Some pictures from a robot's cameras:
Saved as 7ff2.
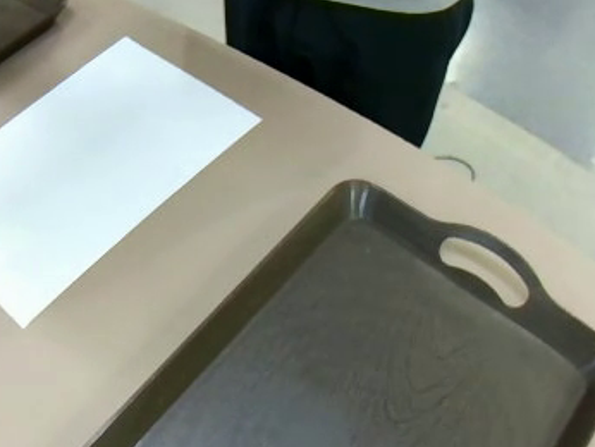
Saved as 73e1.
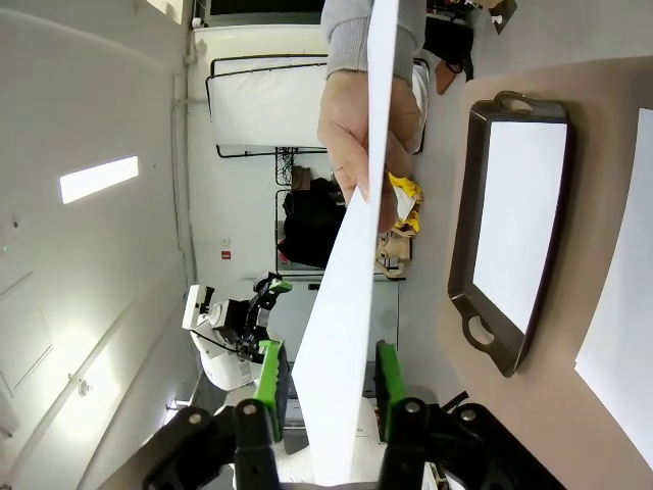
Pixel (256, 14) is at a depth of 358.1 cm.
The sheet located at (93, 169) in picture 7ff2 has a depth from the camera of 57.6 cm.
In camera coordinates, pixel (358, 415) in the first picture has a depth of 44.3 cm.
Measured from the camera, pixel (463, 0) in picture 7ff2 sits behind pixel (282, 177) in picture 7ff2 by 16.8 cm.
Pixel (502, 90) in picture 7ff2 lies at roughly 196.9 cm from the camera.
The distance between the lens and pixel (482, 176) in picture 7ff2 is 176.3 cm.
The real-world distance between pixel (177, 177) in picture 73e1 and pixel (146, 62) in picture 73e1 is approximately 137.1 cm.
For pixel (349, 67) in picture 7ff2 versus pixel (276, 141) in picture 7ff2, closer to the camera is pixel (276, 141) in picture 7ff2.
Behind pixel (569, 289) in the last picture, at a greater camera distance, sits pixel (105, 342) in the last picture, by 195.0 cm.
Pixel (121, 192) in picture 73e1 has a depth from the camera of 270.3 cm.
